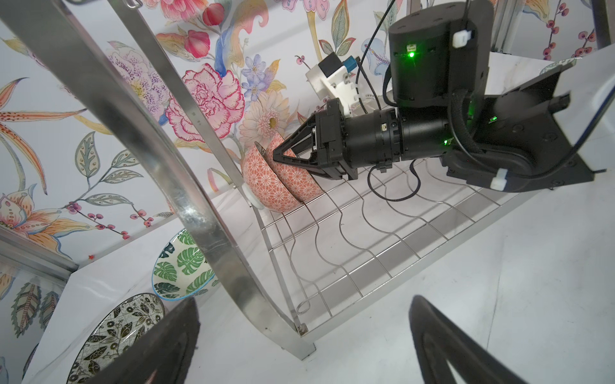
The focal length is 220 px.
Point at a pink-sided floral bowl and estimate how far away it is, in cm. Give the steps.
Location: (270, 191)
Endpoints: (246, 153), (285, 211)
Apparent size = sqrt((285 - 246)^2 + (211 - 153)^2) = 70 px
Actual size ≈ 9.4 cm
Depth = focal length * actual size / apparent size = 220 * 9.4 / 70 = 29.5 cm
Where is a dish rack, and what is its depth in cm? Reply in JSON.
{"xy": [353, 243], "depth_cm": 31.5}
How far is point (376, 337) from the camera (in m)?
0.237
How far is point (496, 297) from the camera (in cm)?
22.9
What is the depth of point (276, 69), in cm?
44.9
